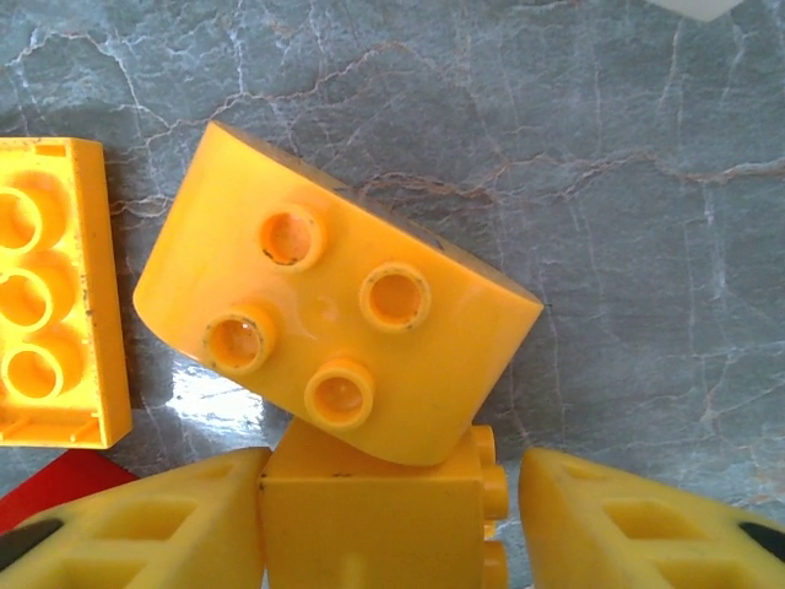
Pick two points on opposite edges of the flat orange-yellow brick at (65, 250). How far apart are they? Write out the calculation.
True size ≈ 6.4 cm
Endpoints: (65, 138), (65, 447)
Size in pixels = 447 - 138 = 309 px
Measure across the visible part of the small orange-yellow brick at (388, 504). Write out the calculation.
True size ≈ 4.2 cm
Endpoints: (259, 504), (507, 504)
Size in pixels = 507 - 259 = 248 px
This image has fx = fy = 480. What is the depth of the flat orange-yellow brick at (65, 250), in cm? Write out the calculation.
Distance from the camera = focal length * true size / size in pixels = 480 * 6.4 / 309 = 9.9 cm
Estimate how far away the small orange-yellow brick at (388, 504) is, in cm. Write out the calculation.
Distance from the camera = focal length * true size / size in pixels = 480 * 4.2 / 248 = 8.1 cm
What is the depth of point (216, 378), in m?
0.111
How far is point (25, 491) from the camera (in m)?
0.098
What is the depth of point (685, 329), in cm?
10.3
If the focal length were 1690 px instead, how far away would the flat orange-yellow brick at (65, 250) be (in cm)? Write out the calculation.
Distance from the camera = focal length * true size / size in pixels = 1690 * 6.4 / 309 = 35.0 cm
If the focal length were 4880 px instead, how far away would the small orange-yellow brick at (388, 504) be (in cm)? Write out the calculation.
Distance from the camera = focal length * true size / size in pixels = 4880 * 4.2 / 248 = 82.6 cm
